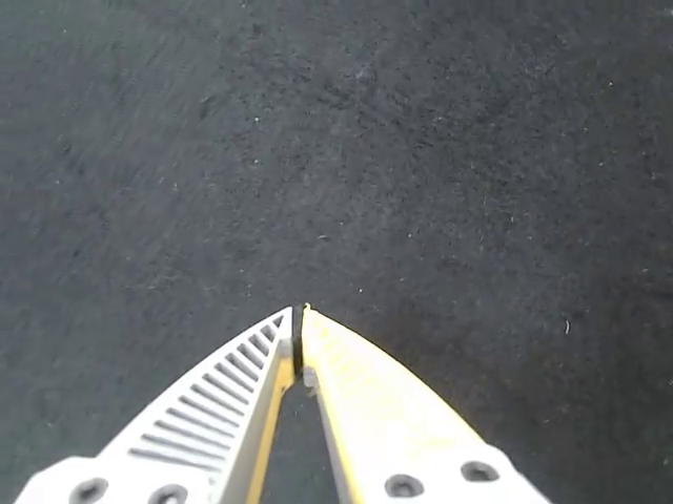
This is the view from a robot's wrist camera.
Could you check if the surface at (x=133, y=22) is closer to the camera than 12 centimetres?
no

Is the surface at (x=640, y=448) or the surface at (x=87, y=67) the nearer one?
surface at (x=640, y=448)

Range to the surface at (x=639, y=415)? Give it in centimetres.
16.9

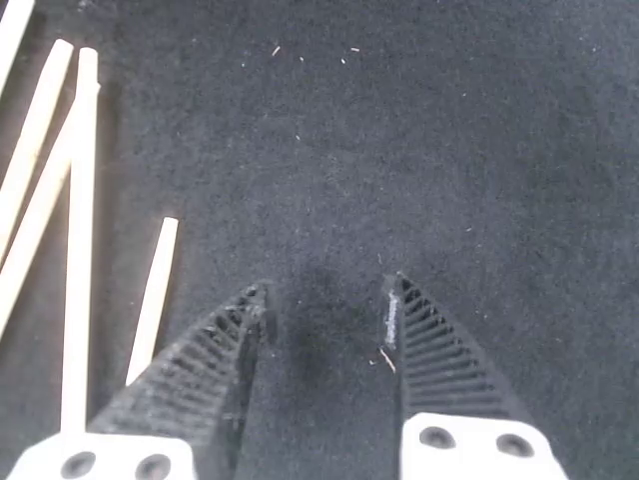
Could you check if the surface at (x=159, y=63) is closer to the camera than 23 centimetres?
yes

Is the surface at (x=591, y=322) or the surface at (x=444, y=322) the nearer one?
surface at (x=444, y=322)

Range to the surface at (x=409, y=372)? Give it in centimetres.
9.6

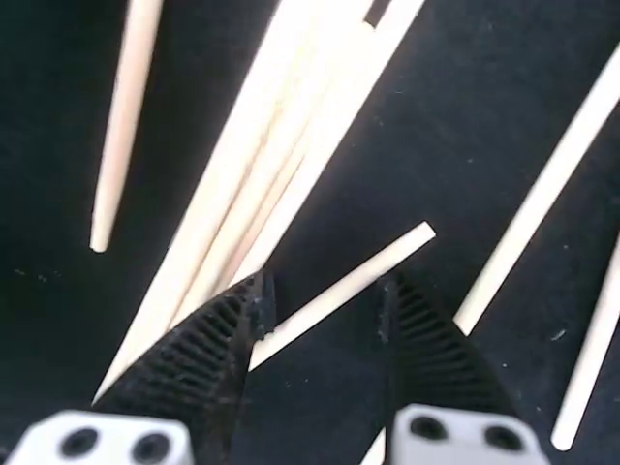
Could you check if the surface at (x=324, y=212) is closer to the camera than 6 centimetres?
no

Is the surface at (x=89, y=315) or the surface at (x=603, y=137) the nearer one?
surface at (x=603, y=137)

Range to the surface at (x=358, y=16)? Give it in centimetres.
9.1

